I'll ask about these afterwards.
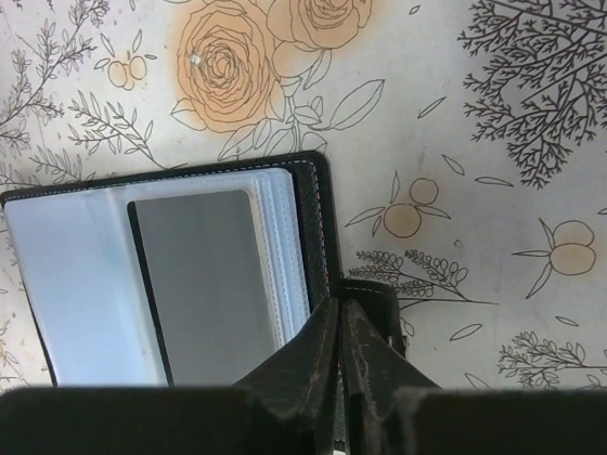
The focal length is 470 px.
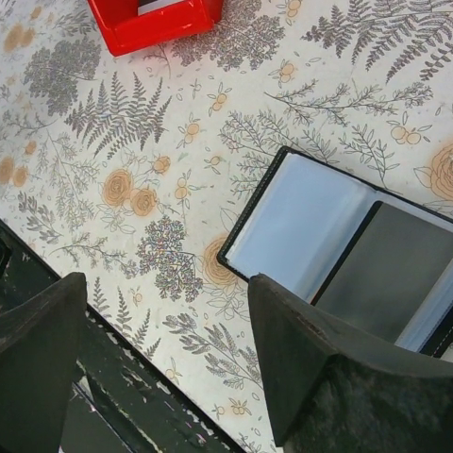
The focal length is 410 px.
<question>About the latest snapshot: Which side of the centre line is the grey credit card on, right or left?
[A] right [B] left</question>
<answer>A</answer>
